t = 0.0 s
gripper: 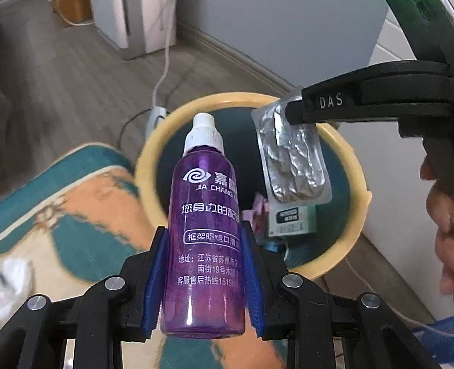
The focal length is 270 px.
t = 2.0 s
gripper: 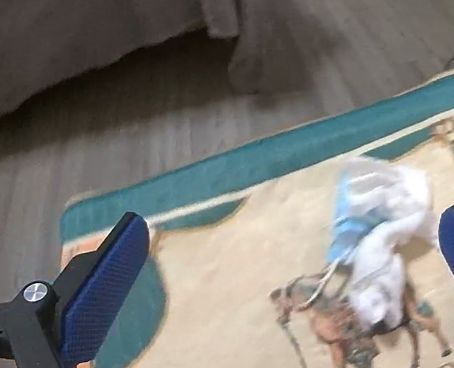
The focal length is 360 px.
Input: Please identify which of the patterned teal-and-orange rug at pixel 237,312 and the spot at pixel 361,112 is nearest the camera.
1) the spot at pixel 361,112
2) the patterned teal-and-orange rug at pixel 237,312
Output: 2)
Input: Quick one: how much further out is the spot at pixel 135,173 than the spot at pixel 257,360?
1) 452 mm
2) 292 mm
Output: 1)
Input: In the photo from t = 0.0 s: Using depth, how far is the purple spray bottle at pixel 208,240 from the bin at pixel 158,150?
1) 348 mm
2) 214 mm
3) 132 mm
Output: 2)
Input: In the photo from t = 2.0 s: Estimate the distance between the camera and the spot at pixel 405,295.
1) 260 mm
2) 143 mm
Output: 1)
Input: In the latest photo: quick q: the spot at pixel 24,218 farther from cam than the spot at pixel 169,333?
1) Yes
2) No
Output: 1)
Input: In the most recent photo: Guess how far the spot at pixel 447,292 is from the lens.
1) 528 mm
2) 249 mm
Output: 2)
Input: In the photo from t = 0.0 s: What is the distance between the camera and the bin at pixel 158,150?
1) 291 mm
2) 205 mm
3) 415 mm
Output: 1)
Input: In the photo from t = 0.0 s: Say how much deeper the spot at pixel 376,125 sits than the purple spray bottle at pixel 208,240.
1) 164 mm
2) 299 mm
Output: 2)
